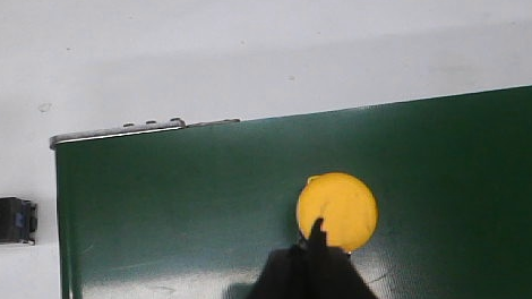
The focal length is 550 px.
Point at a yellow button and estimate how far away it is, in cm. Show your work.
Pixel: (336, 197)
Edges: (299, 196), (376, 222)
Size in the image = √((376 − 299)² + (222 − 196)²) = 81 px
Physical size ≈ 4.3 cm
Distance from the camera = focal length × physical size ÷ size in the image = 550 × 4.3 ÷ 81 = 29.2 cm
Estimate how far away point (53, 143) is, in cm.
33.0
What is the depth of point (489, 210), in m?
0.337
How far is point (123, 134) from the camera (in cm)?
33.2
